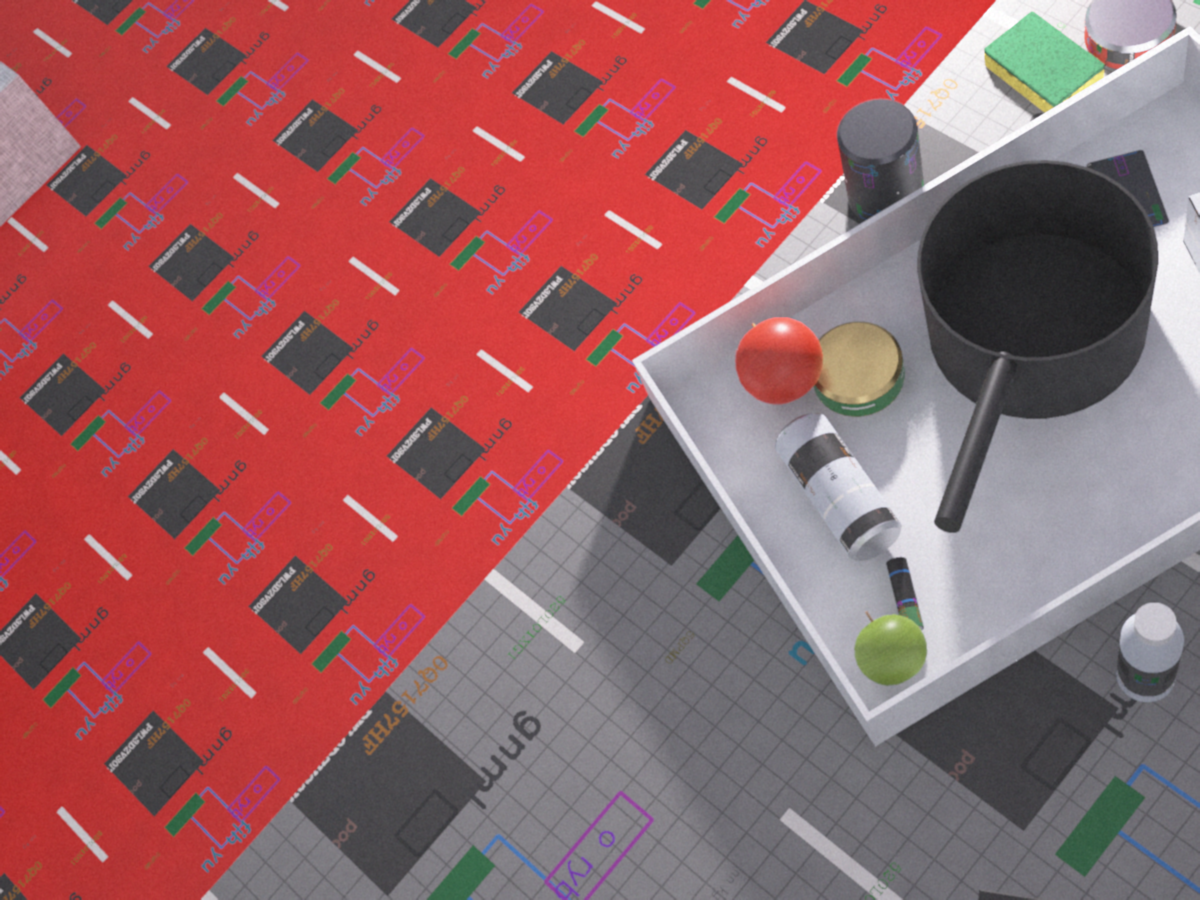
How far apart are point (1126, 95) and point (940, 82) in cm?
18.8

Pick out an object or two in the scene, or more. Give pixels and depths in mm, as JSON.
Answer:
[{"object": "bottle", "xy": [1149, 653], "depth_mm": 1245}]

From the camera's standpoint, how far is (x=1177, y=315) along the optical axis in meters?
1.468

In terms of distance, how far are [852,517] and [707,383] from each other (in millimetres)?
224

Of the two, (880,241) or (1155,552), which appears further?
(880,241)

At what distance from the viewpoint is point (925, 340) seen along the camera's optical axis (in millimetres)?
1518

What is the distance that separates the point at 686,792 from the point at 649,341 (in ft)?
4.393

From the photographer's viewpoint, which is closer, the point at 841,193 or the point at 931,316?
the point at 931,316

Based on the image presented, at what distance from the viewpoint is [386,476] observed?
2656 millimetres

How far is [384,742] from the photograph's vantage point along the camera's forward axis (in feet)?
4.849

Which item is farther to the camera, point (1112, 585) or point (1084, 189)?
point (1084, 189)

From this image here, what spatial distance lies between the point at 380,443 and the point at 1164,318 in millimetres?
1497

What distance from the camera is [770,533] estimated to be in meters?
1.471

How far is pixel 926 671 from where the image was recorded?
4.539 feet

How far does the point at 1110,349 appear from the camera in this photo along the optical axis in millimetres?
1368

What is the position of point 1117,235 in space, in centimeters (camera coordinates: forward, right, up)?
(146.6, 46.3, 19.2)

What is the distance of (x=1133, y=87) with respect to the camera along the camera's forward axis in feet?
5.036

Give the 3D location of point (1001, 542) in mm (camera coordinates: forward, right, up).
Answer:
(1417, 347, -80)
